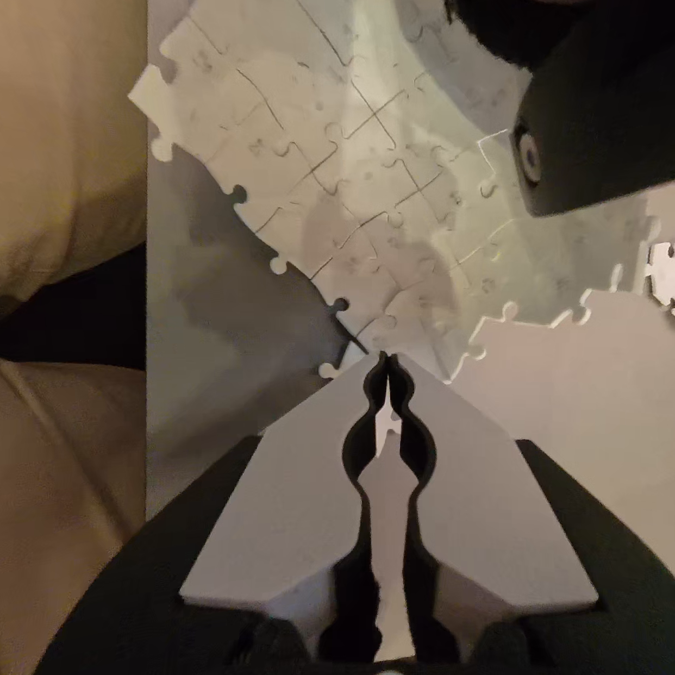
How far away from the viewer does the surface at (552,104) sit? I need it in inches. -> 2 in
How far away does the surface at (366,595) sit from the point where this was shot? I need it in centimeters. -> 15 cm
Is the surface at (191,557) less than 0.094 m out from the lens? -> yes
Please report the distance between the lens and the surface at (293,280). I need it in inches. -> 7 in
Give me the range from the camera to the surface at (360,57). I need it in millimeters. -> 147 mm
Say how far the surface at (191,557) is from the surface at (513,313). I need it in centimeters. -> 12 cm
